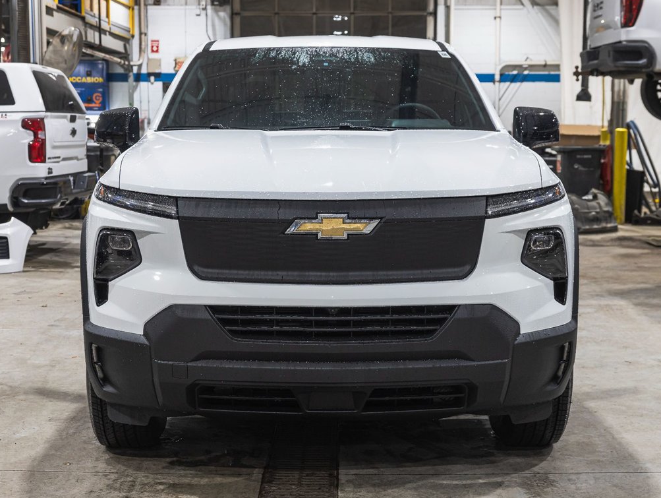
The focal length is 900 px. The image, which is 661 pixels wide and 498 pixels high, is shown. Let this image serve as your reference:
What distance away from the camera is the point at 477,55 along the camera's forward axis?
881 inches

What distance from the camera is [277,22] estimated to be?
22490mm

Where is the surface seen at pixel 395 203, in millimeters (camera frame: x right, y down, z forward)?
(197, -137, 2707)

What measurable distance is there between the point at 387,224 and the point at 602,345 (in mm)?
3067

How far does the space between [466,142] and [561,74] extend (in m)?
14.8

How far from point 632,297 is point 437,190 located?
4853 mm

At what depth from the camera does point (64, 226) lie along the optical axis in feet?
41.6

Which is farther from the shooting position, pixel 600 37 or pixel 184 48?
pixel 184 48

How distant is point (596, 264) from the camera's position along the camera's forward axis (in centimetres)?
912

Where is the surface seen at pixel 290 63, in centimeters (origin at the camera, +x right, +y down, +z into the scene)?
(-18, -83, 402)

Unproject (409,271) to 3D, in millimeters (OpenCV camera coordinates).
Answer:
(241, 68, 2729)

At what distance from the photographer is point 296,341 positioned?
2684 millimetres

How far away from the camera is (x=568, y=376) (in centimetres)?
296

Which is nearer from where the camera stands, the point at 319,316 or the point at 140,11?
the point at 319,316

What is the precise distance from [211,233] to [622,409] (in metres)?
2.24

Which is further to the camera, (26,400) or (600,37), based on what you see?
(600,37)

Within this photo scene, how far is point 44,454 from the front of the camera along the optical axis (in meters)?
3.40

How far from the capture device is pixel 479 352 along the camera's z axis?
270 centimetres

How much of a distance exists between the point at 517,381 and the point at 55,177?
6.93 meters

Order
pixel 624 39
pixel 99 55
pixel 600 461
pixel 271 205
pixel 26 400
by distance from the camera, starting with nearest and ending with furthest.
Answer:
pixel 271 205
pixel 600 461
pixel 26 400
pixel 624 39
pixel 99 55

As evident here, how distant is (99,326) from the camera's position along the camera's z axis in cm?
282

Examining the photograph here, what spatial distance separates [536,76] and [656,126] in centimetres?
509

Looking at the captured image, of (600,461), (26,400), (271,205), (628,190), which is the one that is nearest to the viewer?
(271,205)
